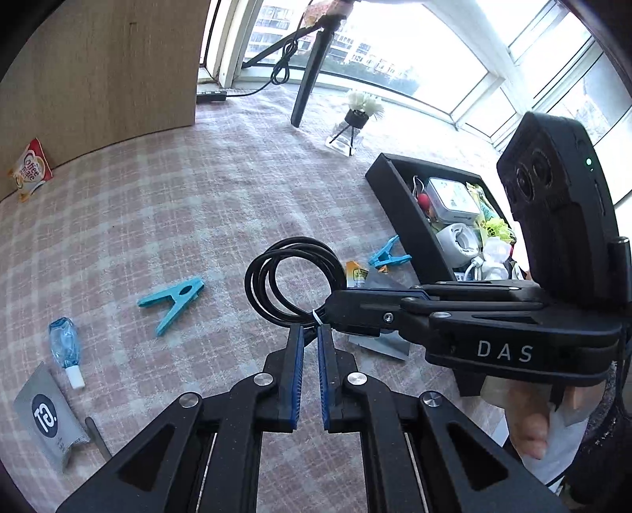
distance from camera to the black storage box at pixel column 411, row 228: 10.3 inches
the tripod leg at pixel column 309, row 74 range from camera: 10.1 inches
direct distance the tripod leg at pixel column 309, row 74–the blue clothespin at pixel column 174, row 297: 12.6 inches
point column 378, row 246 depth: 10.4 inches
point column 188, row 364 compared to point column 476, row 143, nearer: point column 188, row 364
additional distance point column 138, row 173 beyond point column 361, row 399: 4.8 inches
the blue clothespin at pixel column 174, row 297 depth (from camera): 6.1 inches
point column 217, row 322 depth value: 6.7 inches
